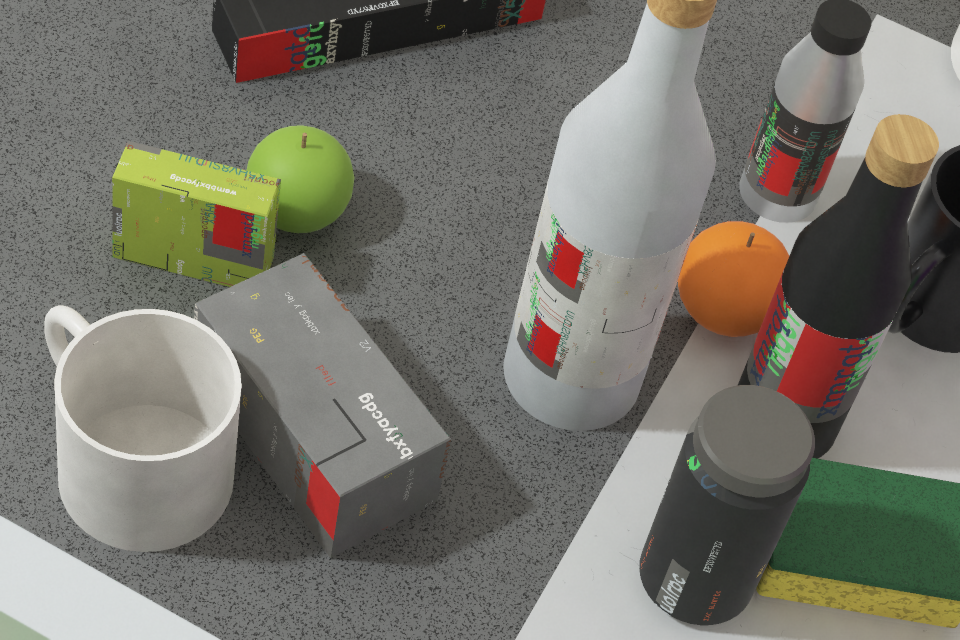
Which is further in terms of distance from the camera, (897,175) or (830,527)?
(830,527)

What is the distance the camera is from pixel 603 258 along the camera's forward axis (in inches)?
41.12

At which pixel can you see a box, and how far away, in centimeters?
(193, 215), 114.4 centimeters

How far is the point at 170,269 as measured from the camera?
1185mm

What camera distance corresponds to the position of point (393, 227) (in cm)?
122.8

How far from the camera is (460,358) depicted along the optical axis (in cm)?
117.9

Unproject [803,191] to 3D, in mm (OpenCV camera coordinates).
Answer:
(186, -74, 1245)

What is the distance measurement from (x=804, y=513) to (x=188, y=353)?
0.322 m

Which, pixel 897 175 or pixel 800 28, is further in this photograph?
pixel 800 28

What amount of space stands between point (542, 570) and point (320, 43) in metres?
0.359

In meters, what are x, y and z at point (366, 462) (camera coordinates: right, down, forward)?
(-0.055, 0.070, 1.060)

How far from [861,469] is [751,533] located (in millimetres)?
130

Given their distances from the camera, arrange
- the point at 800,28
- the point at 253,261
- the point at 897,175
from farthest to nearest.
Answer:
the point at 800,28 → the point at 253,261 → the point at 897,175

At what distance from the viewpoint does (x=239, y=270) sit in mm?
1173

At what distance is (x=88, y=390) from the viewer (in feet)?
3.586

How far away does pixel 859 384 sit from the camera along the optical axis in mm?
1121

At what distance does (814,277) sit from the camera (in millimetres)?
1056

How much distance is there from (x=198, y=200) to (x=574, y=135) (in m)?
0.224
